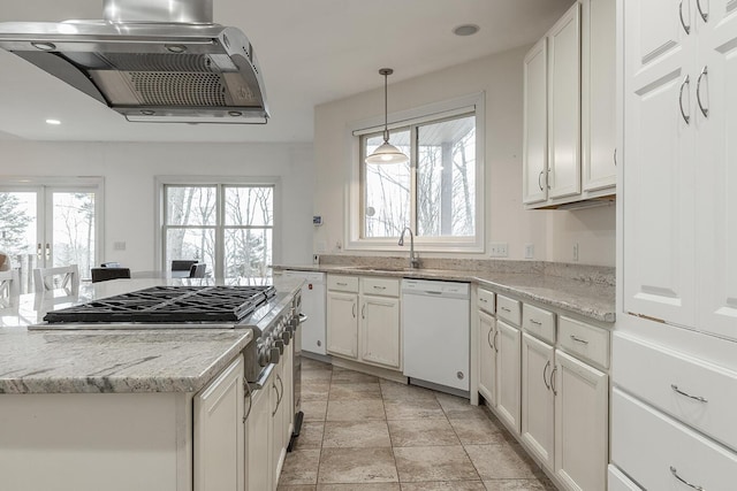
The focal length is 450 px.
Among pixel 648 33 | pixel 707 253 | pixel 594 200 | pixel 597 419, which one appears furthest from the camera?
pixel 594 200

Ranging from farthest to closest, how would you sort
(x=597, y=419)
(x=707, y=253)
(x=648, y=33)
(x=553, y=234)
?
(x=553, y=234), (x=597, y=419), (x=648, y=33), (x=707, y=253)

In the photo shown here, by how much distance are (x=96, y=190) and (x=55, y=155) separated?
0.73m

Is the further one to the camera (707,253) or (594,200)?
(594,200)

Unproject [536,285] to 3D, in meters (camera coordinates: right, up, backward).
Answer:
(0.89, -0.21, -2.39)

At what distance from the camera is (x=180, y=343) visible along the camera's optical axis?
3.54ft

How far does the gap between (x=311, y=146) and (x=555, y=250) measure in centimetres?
447

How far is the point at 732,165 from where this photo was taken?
104cm

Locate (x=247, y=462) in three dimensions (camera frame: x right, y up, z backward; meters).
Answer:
(-0.34, -0.62, -1.28)

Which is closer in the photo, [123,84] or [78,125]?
[123,84]

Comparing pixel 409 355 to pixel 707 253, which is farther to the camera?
pixel 409 355

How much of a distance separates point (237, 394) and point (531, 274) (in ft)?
8.28

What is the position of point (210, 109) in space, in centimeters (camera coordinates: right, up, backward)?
(-71, 61, -203)

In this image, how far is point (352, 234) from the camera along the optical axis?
15.1 feet

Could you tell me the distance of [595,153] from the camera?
204 cm

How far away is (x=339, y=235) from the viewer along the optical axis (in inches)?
185

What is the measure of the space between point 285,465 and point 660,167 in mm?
2047

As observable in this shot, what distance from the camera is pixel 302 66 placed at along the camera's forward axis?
3822 mm

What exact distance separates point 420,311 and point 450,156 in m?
1.47

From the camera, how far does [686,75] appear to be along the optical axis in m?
1.18

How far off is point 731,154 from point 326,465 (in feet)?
6.77

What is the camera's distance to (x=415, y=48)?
11.3 ft

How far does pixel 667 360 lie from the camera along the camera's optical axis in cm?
122
